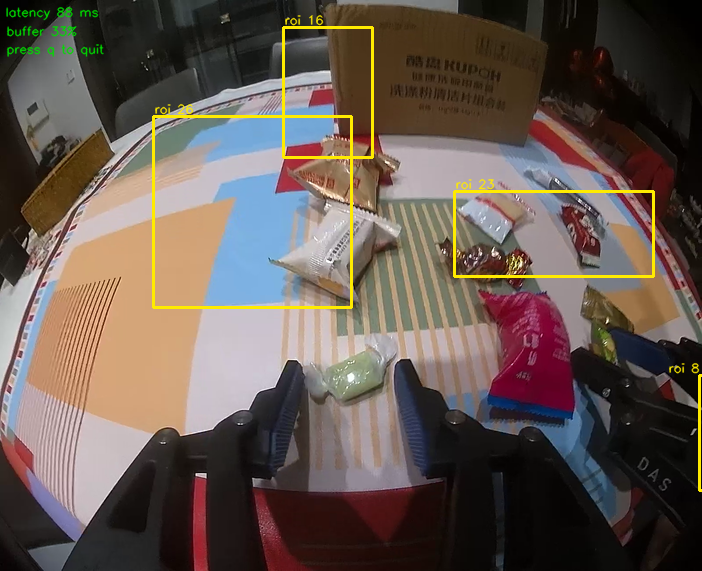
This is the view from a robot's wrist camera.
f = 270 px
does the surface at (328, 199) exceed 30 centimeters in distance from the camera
No
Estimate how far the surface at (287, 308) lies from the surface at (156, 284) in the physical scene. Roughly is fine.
11 centimeters
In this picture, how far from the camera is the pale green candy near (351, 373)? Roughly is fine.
12 centimeters
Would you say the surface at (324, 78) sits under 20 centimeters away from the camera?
No
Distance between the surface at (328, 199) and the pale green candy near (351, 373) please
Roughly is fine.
11 centimeters
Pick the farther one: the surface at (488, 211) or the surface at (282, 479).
The surface at (488, 211)
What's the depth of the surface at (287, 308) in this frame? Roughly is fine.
15 centimeters
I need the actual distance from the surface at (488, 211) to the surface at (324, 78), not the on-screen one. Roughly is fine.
54 centimeters
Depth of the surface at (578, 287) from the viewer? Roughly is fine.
14 centimeters
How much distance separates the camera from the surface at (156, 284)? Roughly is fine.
16 centimeters
